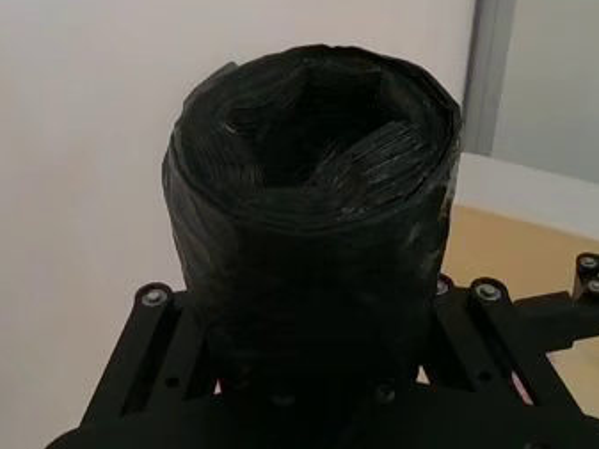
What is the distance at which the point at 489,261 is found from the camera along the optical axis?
20.08 inches

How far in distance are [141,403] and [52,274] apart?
0.133 m

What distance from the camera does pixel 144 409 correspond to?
14.1 cm

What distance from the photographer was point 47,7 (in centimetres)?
21.8

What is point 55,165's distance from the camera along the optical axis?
9.62 inches

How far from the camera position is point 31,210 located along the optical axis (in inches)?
9.43

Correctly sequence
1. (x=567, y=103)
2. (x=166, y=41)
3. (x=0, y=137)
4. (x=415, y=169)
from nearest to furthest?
(x=415, y=169) < (x=0, y=137) < (x=166, y=41) < (x=567, y=103)

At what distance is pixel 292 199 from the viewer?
10.9 centimetres

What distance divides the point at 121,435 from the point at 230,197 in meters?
0.045

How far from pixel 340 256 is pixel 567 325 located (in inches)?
4.49

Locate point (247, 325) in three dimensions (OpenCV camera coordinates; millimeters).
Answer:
(-9, 17, 124)

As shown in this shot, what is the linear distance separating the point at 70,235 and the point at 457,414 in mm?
182

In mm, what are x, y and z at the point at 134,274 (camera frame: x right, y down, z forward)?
(-72, 21, 308)

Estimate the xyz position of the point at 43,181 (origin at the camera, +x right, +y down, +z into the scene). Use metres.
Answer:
(-0.089, -0.015, 0.241)

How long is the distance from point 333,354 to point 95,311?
0.188 meters

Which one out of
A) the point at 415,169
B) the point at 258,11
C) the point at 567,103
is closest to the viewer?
the point at 415,169

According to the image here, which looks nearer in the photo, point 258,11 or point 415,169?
point 415,169

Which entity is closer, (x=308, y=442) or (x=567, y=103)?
(x=308, y=442)

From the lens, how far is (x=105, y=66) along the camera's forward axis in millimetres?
252

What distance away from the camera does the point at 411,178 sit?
4.39 inches

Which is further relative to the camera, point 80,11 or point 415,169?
point 80,11

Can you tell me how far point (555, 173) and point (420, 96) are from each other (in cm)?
74.8

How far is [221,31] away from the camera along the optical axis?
314 millimetres
